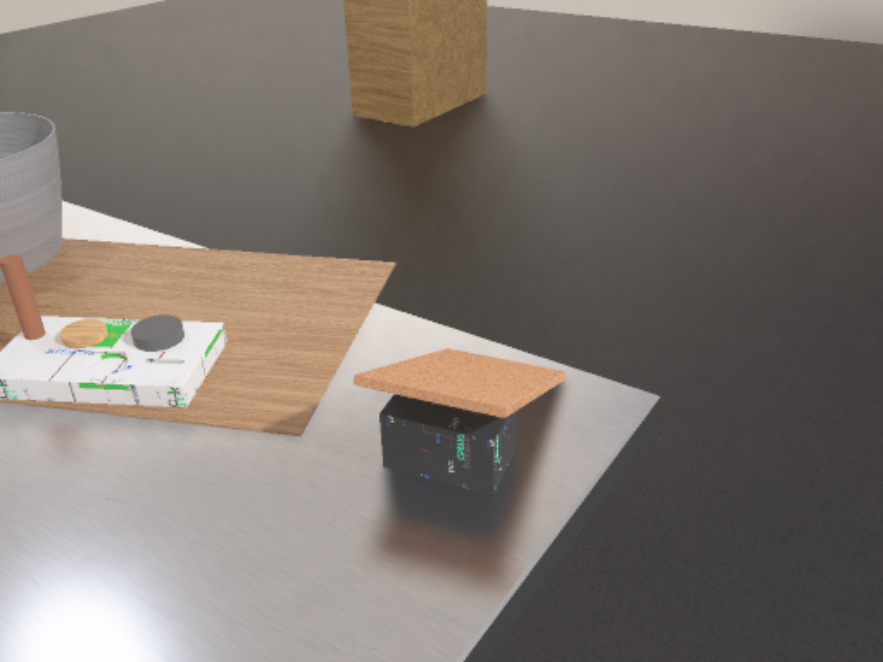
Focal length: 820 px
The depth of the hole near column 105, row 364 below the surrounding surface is 0.4 cm.
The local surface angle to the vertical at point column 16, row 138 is 8 degrees.
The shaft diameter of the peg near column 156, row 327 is 3.5 cm.
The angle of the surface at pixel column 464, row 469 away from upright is 0 degrees.
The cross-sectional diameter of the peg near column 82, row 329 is 3.1 cm.
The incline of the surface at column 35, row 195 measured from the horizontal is 80 degrees.
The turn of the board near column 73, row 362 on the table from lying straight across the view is 6 degrees.
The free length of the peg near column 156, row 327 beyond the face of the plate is 0.9 cm.
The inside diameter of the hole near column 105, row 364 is 2.9 cm.
